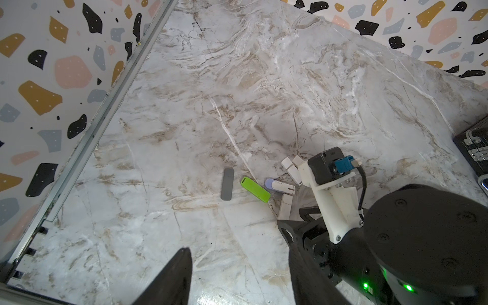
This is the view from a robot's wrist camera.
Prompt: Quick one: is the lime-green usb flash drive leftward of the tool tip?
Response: no

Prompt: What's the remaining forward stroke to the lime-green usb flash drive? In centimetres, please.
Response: 19.2

